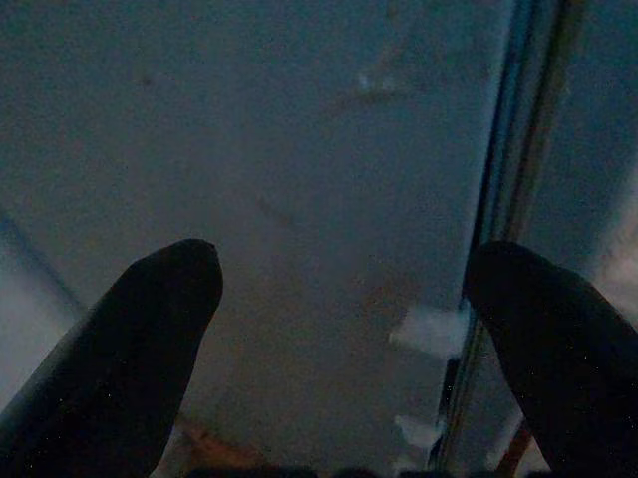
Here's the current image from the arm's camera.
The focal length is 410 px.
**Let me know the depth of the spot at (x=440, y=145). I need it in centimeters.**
13.1

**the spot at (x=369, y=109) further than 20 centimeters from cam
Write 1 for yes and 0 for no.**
0

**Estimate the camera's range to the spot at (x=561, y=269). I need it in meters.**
0.081

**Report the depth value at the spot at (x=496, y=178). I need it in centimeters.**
13.2

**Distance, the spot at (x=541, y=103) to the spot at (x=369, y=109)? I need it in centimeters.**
5.1

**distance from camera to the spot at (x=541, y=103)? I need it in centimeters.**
11.1

